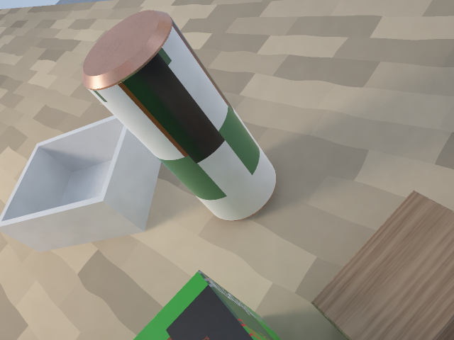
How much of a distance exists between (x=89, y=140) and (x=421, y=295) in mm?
296

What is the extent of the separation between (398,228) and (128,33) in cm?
15.4

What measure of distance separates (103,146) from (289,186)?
7.37 inches

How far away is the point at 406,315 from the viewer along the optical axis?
15.3 centimetres

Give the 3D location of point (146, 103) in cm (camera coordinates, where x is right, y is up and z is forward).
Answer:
(-3.7, 3.1, 18.3)

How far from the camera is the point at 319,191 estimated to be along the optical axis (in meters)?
0.248

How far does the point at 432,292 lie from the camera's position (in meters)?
0.154

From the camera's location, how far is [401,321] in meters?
0.153

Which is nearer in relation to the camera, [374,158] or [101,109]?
[374,158]

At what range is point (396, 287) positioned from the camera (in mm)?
161

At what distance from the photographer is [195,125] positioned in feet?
0.656

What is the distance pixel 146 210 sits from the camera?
31.2cm

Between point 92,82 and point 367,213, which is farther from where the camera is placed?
point 367,213

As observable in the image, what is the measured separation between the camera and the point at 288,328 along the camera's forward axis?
20.8 centimetres

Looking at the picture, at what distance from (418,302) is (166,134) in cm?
13.4

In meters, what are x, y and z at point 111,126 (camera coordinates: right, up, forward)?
(-0.099, 0.038, 0.340)

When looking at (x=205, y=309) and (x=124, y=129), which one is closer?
(x=205, y=309)
